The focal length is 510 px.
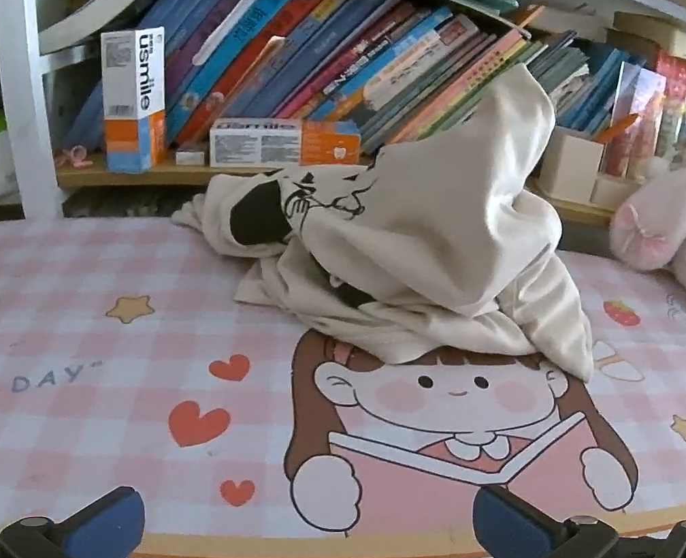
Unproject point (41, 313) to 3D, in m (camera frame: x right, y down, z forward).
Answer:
(-0.214, 0.018, 0.314)

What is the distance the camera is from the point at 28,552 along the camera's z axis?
0.06 m

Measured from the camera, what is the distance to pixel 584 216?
50.6 centimetres

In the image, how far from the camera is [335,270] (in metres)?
0.31

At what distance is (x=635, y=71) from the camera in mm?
480

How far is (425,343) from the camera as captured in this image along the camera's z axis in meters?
0.33

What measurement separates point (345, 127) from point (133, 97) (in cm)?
20.9

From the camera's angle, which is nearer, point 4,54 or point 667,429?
point 667,429

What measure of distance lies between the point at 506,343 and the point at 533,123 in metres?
0.14

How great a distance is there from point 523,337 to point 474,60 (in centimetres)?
31.8

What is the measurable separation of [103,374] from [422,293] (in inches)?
7.67

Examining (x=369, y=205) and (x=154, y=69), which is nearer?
(x=369, y=205)

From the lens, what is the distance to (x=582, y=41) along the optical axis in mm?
524

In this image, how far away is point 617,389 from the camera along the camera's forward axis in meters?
0.32

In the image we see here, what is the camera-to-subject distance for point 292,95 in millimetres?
498

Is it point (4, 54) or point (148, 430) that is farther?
point (4, 54)

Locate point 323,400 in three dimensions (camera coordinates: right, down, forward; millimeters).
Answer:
(-11, 67, 275)
